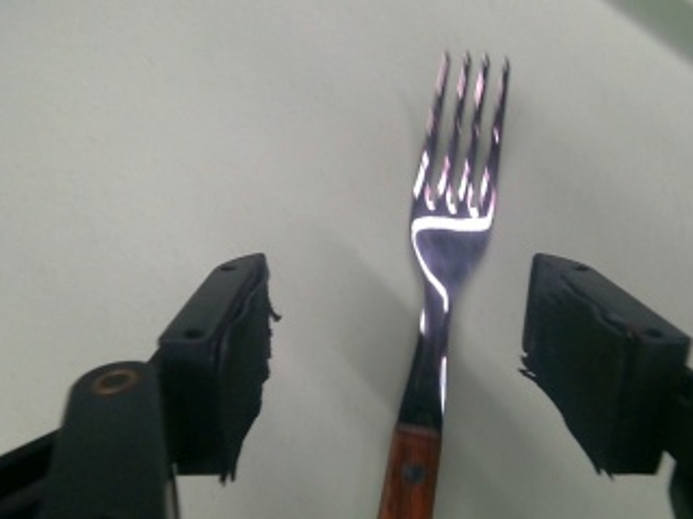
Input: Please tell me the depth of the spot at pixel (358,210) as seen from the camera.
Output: 0.150 m
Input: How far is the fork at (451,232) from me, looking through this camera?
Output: 0.145 m
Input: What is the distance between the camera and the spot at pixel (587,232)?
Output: 0.140 m
